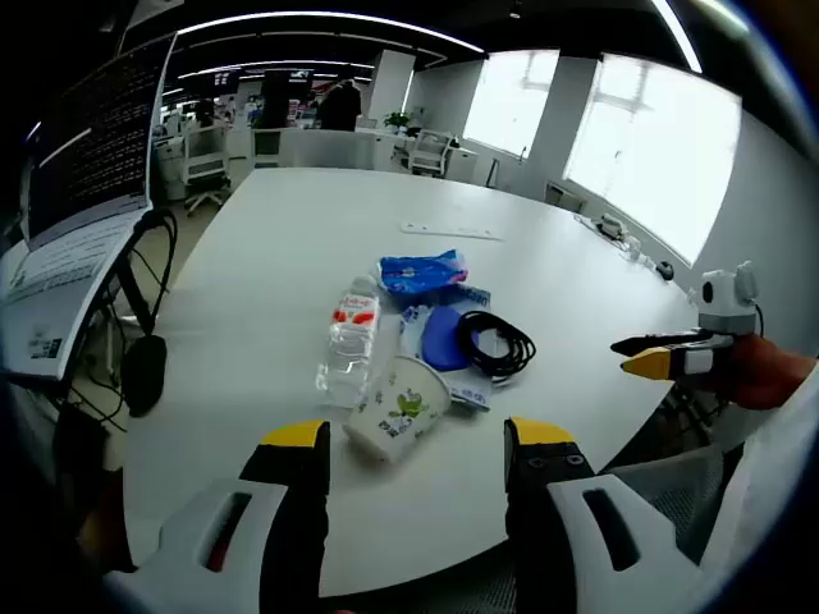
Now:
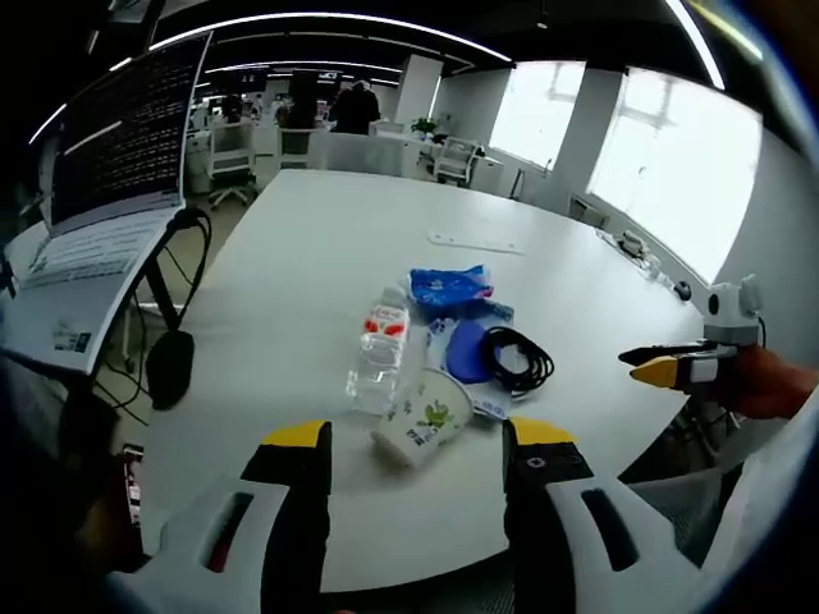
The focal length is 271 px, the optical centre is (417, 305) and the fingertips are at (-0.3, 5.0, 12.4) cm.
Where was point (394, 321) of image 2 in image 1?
[363, 309]
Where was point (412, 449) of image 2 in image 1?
[386, 442]
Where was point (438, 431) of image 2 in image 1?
[412, 422]
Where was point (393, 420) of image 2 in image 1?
[364, 412]
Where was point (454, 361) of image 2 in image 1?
[429, 348]
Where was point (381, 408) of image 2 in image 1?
[353, 401]
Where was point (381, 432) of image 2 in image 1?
[353, 426]
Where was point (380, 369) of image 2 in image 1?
[350, 359]
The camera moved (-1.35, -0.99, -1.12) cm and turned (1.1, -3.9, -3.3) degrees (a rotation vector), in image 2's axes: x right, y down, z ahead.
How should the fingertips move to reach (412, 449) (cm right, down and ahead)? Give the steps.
In image 1: (386, 442)
Lens distortion: too large to triangulate
Depth ~ 19.7 cm
Right of the camera ~ -0.4 cm
Down from the camera ~ 11.7 cm
Offset = (right, down, depth) - fingertips = (-0.4, 11.7, 19.7) - (-0.3, 5.0, 12.4) = (-0.1, 6.7, 7.3) cm
Would the fingertips close on that exact spot? no
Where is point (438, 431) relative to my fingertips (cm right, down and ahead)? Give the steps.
In image 1: (412, 422)
Lens distortion: too large to triangulate
Depth ~ 21.2 cm
Right of the camera ~ 1.8 cm
Down from the camera ~ 10.8 cm
Offset = (right, down, depth) - fingertips = (1.8, 10.8, 21.2) - (-0.3, 5.0, 12.4) = (2.1, 5.8, 8.8) cm
Would the fingertips close on that exact spot? no
